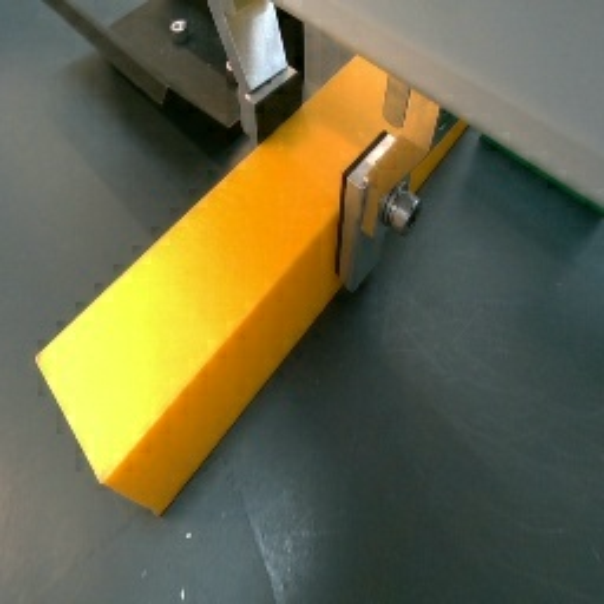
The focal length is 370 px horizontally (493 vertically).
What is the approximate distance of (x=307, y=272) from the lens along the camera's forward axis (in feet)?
0.39

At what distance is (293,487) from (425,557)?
43 millimetres

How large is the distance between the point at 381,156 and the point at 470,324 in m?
0.07

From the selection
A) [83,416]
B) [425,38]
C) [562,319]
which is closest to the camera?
[425,38]

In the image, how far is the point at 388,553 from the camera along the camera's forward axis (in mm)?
110

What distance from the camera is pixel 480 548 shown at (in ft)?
0.36

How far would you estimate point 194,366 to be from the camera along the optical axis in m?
0.10

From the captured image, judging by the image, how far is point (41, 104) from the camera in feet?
0.70

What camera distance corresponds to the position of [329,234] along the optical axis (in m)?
0.12

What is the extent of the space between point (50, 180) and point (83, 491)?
0.13 metres

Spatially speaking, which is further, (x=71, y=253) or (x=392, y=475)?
(x=71, y=253)

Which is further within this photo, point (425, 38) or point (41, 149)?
point (41, 149)

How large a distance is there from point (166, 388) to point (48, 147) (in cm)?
16.4

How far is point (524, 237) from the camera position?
157 millimetres

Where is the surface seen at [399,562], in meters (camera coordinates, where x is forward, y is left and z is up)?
(0.109, -0.031, -0.058)

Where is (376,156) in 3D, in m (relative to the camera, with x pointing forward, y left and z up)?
(0.108, -0.024, 0.032)

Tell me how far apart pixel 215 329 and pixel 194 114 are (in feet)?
0.44

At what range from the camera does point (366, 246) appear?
4.80 inches

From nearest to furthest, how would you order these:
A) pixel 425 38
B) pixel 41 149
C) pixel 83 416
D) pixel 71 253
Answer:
pixel 425 38, pixel 83 416, pixel 71 253, pixel 41 149

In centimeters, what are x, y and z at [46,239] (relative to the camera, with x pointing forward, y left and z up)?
(16.9, 11.6, 2.2)

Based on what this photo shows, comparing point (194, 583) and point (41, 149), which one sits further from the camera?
point (41, 149)

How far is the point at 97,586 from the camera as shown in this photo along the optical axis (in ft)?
0.36

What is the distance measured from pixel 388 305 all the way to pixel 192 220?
78 mm
